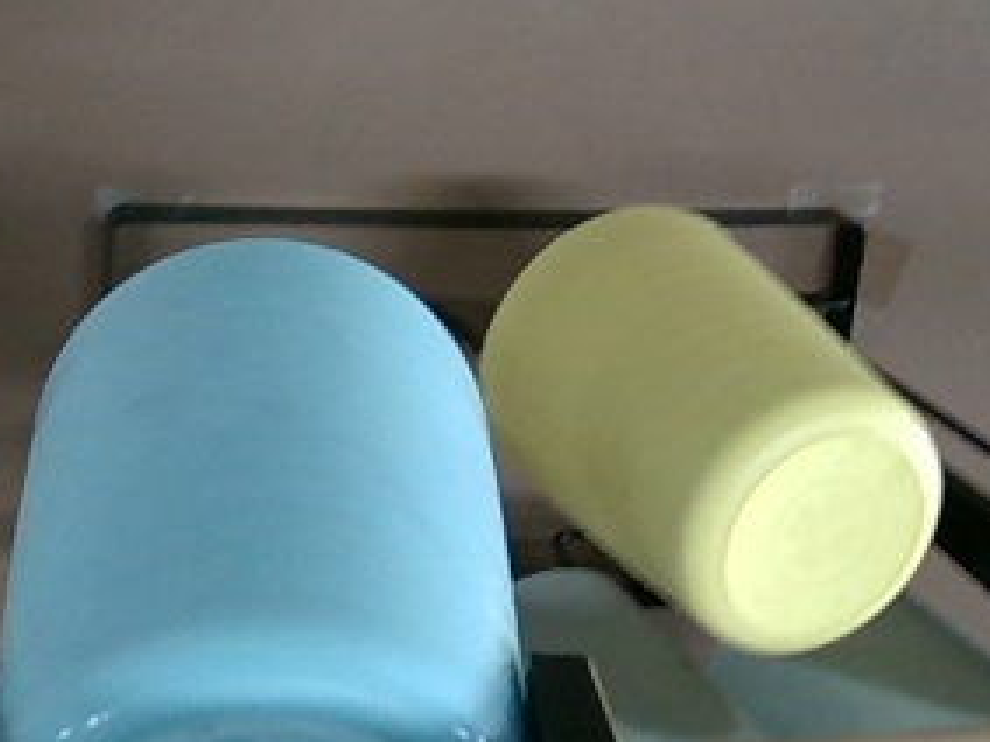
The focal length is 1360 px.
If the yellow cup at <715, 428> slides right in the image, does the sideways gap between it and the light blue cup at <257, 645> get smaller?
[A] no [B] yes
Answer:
[A]
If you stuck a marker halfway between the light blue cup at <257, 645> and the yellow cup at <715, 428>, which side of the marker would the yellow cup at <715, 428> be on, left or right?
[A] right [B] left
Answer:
[A]
